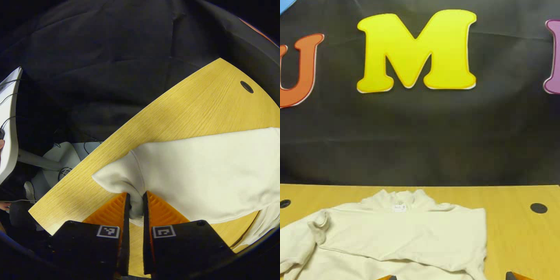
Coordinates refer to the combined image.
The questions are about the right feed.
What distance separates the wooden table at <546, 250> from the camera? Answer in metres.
Around 0.393 metres
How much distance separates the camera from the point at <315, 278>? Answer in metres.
Around 0.337 metres
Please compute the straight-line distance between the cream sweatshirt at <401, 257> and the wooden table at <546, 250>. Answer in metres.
Around 0.343 metres
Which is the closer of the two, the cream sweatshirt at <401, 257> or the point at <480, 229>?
The cream sweatshirt at <401, 257>
